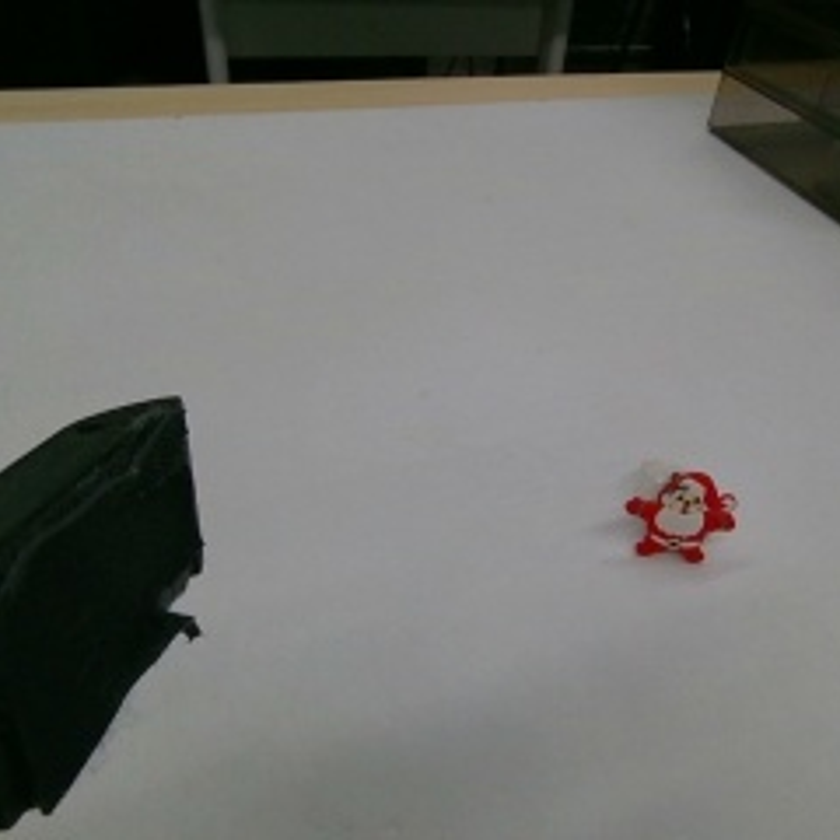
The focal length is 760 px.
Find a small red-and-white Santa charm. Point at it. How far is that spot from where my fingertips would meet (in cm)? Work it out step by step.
Where the fingertips would meet: pixel (579, 434), depth ≈ 11.2 cm
Small red-and-white Santa charm: pixel (687, 512), depth ≈ 19.5 cm
Forward = object depth − fingertip depth = 19.5 − 11.2 = 8.3 cm
Right of the fingertips ≈ 3.5 cm
Down from the fingertips ≈ 2.2 cm
Straight-line distance = √(forward² + right² + down²) = √(8.3² + 3.5² + 2.2²) = 9.3 cm
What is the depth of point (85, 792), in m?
0.14
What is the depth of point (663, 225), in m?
0.34
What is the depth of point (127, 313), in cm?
25.0
